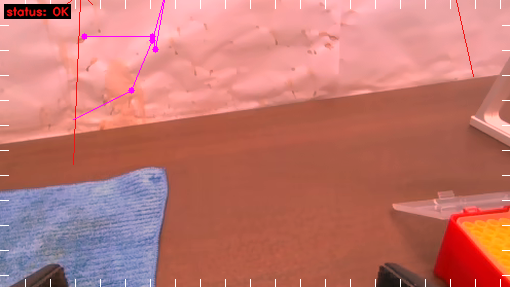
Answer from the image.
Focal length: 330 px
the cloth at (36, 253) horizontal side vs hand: left
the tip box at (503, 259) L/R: right
